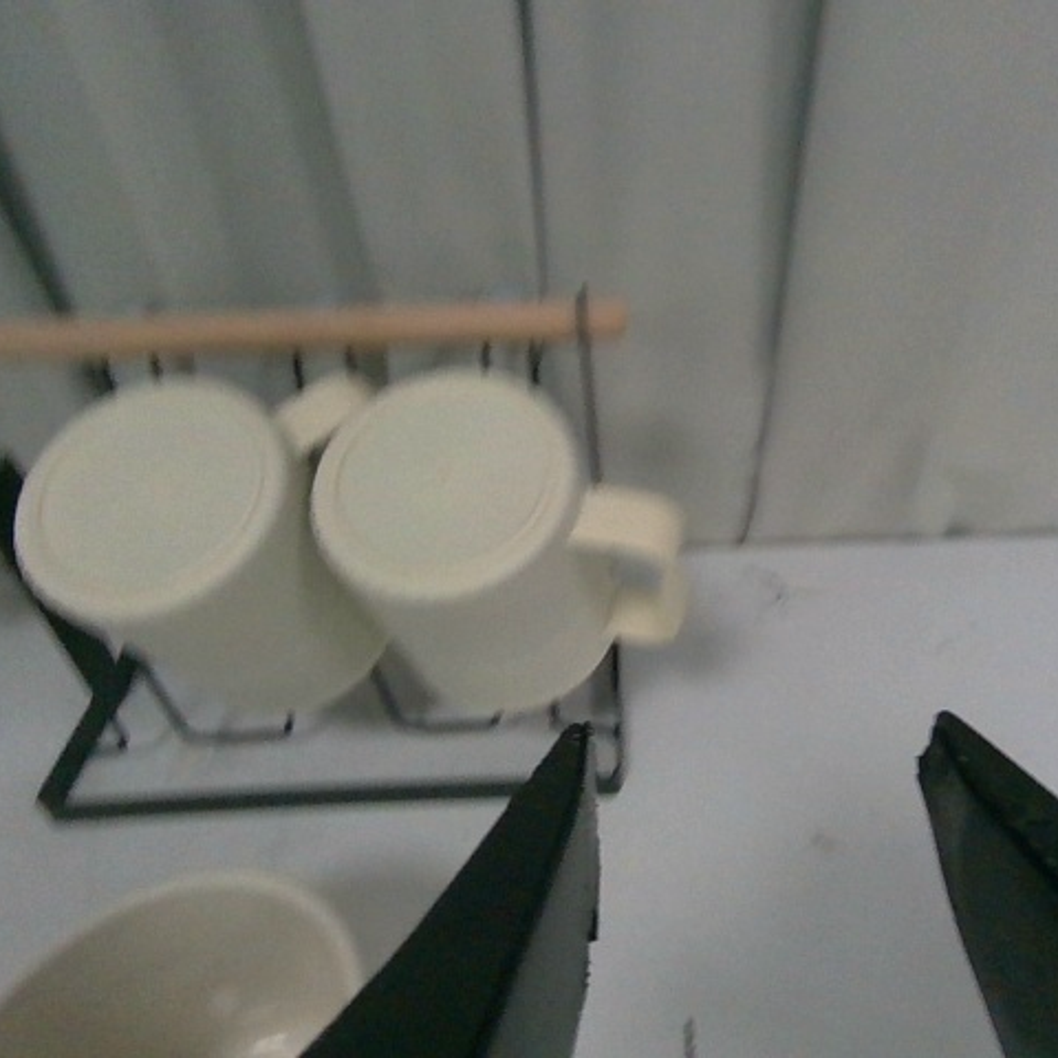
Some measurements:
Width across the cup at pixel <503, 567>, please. 7.2 cm.
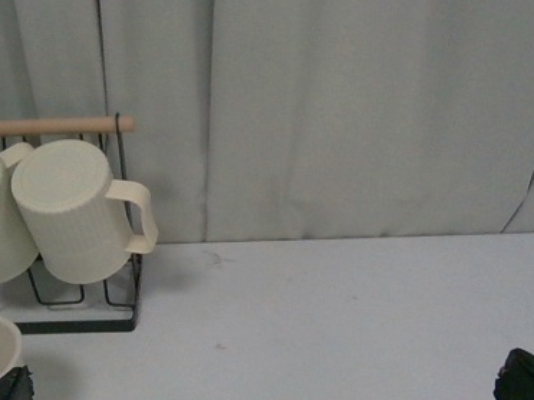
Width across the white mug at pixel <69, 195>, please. 8.9 cm.
